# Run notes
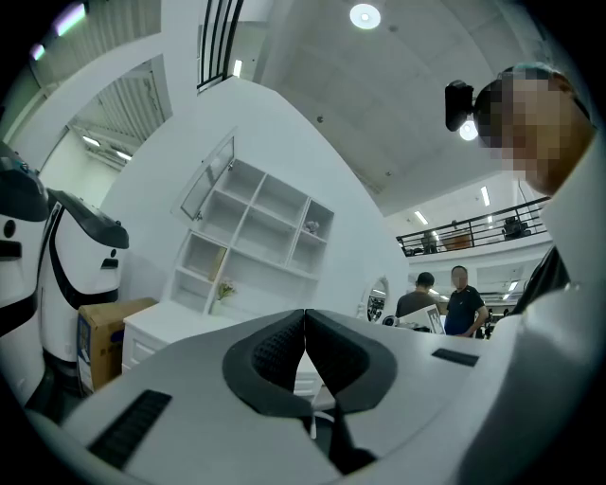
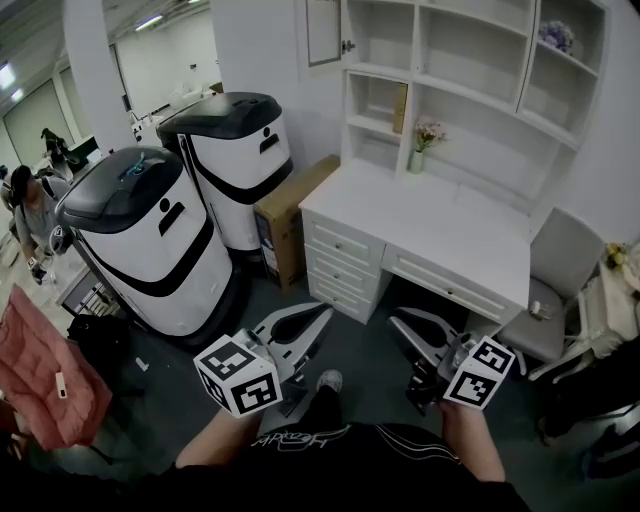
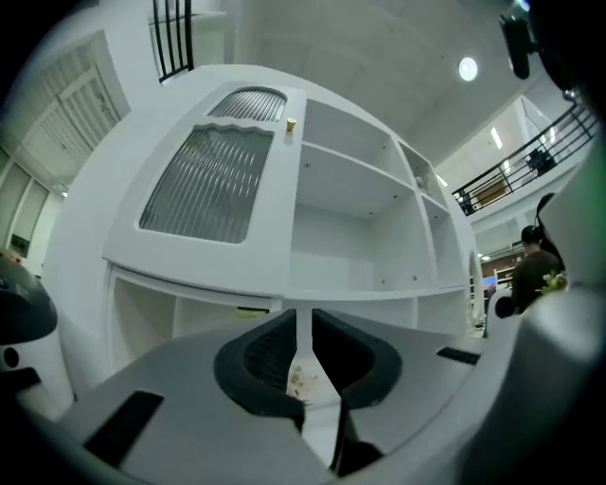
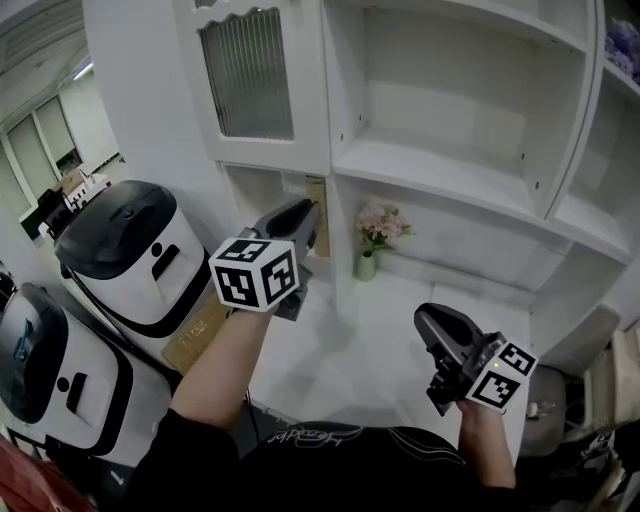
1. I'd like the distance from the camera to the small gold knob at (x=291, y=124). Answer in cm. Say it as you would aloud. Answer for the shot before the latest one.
twenty-six centimetres
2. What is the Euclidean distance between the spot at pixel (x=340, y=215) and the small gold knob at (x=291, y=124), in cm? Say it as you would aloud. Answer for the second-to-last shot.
thirty-nine centimetres
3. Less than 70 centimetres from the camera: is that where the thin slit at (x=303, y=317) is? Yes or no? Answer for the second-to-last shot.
yes
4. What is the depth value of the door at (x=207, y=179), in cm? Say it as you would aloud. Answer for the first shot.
seventy-four centimetres
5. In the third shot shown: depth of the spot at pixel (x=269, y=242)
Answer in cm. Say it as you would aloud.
nineteen centimetres
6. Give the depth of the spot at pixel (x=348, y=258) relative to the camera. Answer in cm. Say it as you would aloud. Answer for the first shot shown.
one hundred sixty centimetres
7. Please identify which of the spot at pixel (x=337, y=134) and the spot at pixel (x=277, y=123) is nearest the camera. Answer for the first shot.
the spot at pixel (x=277, y=123)
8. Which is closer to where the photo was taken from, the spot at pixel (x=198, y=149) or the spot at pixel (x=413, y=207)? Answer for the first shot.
the spot at pixel (x=198, y=149)
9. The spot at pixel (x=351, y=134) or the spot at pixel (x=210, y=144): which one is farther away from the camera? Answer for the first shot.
the spot at pixel (x=351, y=134)
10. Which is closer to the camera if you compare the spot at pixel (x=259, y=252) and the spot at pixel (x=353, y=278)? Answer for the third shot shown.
the spot at pixel (x=259, y=252)
